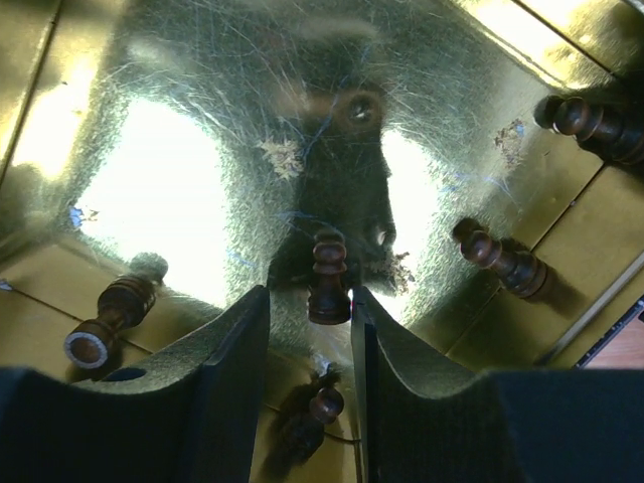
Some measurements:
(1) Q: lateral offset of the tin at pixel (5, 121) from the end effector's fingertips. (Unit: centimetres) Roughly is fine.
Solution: Estimate: 9 cm to the left.
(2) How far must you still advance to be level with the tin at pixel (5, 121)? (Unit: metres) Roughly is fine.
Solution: That'd be 0.03 m.
